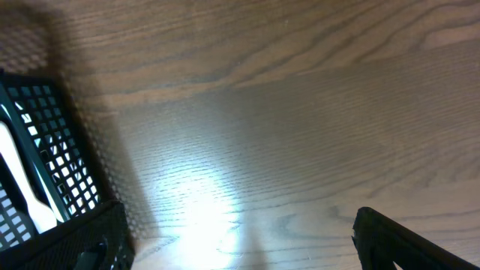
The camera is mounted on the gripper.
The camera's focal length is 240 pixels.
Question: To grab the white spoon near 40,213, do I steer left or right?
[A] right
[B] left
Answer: B

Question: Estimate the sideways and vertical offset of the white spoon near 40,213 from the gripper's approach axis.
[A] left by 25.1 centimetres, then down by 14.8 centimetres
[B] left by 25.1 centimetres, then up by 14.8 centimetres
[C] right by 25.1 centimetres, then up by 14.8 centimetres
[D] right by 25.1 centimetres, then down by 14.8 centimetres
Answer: A

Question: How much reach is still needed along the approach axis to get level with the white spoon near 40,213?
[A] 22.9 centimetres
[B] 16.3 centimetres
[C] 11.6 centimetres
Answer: B

